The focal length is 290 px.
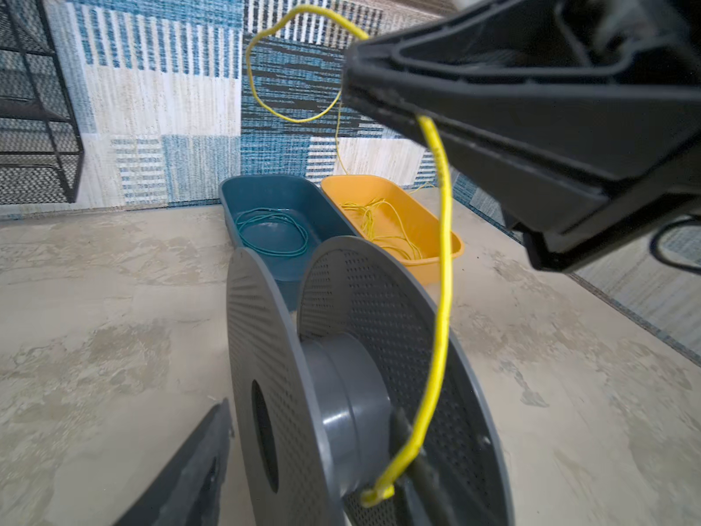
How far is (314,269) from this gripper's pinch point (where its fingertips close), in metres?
0.13

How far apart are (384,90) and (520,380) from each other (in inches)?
15.80

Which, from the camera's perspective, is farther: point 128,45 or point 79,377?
point 128,45

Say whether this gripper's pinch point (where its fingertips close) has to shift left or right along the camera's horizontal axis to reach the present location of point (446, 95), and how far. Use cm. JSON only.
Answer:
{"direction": "right", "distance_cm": 3.9}

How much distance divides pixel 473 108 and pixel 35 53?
46.7 cm

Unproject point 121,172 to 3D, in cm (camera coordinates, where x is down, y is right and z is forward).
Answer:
(-13.5, -36.9, 42.3)

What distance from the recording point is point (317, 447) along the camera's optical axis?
89 mm

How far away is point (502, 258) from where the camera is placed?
610mm

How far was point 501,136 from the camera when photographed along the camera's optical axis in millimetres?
84

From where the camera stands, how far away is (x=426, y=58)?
9.4 centimetres

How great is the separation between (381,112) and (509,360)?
40.4 cm

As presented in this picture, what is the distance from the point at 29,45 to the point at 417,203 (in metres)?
0.56

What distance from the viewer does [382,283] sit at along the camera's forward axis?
0.16 meters

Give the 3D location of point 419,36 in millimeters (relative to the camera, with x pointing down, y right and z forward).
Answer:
(-65, 20, 92)

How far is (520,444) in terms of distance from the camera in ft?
1.08

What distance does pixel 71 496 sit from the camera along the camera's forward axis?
0.617ft

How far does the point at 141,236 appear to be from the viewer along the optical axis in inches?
15.46

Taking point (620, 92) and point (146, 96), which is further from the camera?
point (146, 96)

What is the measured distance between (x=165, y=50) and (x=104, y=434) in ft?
1.47

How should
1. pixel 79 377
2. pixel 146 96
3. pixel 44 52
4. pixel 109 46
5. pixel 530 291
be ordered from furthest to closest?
1. pixel 530 291
2. pixel 146 96
3. pixel 109 46
4. pixel 44 52
5. pixel 79 377

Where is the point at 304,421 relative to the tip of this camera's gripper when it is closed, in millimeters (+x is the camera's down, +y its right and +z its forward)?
(0, -1, 2)

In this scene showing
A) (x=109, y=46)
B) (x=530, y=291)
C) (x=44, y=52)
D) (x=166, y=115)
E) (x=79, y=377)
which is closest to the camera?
(x=79, y=377)

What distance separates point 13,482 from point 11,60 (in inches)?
17.00

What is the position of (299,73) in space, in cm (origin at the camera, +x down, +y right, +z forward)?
(-30.8, -9.2, 49.6)

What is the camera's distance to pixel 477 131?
85mm

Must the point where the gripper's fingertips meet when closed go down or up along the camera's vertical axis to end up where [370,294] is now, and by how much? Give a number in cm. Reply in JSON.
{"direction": "up", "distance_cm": 3.2}

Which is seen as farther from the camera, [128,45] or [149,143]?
[149,143]
